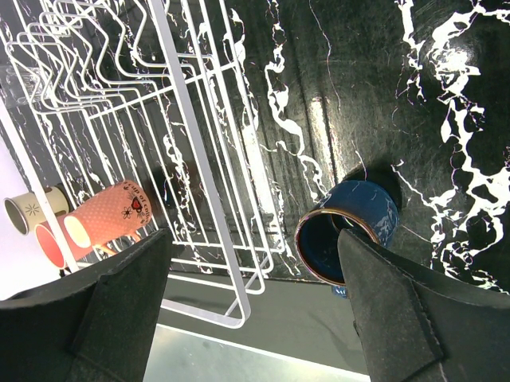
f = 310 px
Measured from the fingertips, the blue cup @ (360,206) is 10.1 cm away.
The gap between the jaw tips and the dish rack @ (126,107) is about 34.5 cm.
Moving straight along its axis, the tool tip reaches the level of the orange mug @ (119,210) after 15.3 cm.
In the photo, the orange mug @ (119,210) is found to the left of the gripper.
